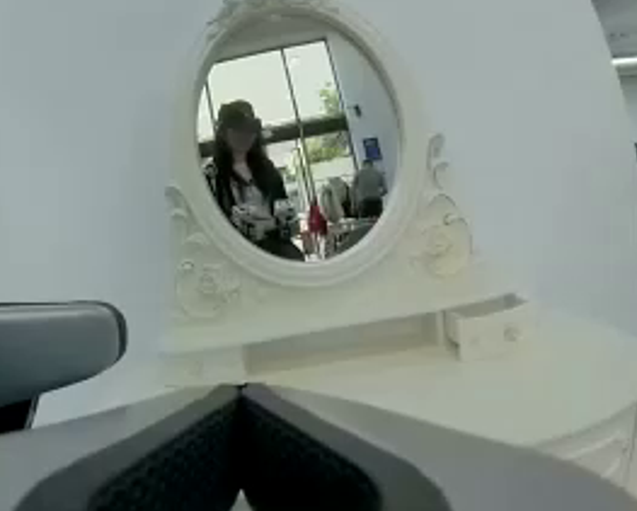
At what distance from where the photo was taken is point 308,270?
787mm

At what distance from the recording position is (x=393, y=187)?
79.7cm

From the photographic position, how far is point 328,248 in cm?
82.4

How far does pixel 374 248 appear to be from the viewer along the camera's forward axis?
2.577ft

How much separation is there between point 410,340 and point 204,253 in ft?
1.547

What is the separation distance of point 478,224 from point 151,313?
77.9cm

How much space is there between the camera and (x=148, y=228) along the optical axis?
78.6 centimetres

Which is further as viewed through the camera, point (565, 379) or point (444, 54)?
point (444, 54)

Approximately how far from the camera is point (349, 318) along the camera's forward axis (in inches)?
28.24

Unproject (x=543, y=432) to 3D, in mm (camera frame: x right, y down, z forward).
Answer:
(281, 220, 419)

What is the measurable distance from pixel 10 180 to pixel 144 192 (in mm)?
433

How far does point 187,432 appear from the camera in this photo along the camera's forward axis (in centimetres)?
8.2

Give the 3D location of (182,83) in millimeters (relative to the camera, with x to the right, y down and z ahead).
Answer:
(-290, -377, 703)

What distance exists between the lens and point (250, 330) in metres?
0.730

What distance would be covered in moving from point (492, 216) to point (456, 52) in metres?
0.383

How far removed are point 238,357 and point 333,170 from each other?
444 mm

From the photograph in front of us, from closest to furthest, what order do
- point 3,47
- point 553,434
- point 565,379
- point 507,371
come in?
point 553,434
point 565,379
point 507,371
point 3,47

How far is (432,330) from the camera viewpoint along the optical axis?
0.738 metres

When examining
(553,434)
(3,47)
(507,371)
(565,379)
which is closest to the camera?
(553,434)

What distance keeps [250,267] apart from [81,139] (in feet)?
1.775

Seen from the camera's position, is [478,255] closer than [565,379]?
No

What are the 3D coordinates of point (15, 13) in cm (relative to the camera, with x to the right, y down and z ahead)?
(-86.2, -69.9, 68.7)

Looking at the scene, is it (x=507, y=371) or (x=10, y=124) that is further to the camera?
(x=10, y=124)
